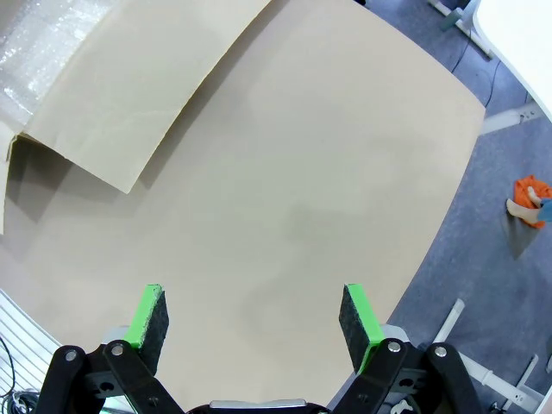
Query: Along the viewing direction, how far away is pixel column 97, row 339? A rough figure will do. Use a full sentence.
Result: The range from the camera to pixel column 97, row 339 is 0.31 m.
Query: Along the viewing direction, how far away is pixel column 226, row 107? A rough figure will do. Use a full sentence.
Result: The range from the camera to pixel column 226, row 107 is 0.34 m.
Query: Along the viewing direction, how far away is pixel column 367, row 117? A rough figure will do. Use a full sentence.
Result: The range from the camera to pixel column 367, row 117 is 0.36 m.
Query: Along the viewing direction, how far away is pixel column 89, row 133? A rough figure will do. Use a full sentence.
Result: The range from the camera to pixel column 89, row 133 is 0.25 m.
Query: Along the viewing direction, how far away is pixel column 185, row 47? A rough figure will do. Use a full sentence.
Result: The range from the camera to pixel column 185, row 47 is 0.28 m.
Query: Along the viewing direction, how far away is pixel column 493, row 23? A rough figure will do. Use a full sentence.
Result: The range from the camera to pixel column 493, row 23 is 0.40 m.
